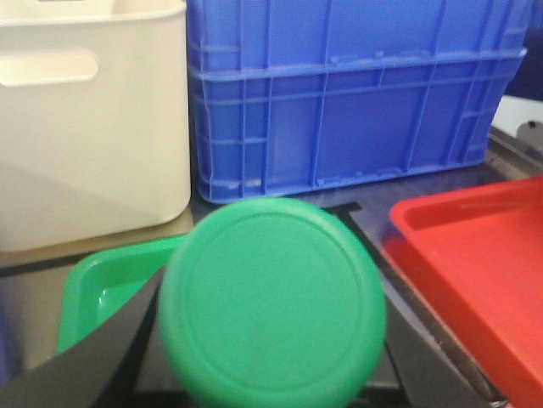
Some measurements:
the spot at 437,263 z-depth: 15.6 inches
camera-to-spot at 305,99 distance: 18.4 inches
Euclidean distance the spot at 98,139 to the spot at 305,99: 8.7 inches
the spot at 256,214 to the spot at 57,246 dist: 16.8 inches
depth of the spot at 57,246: 17.5 inches
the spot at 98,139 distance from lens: 15.3 inches
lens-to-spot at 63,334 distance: 12.6 inches
